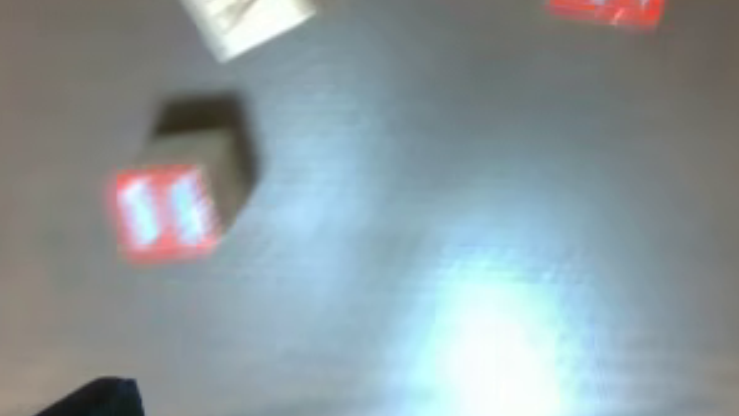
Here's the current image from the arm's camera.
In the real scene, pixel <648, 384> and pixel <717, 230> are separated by 66 millimeters, point to point.
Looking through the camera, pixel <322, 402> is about 323 millimeters away.
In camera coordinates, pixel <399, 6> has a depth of 248 millimeters.
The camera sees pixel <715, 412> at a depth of 293 millimeters.
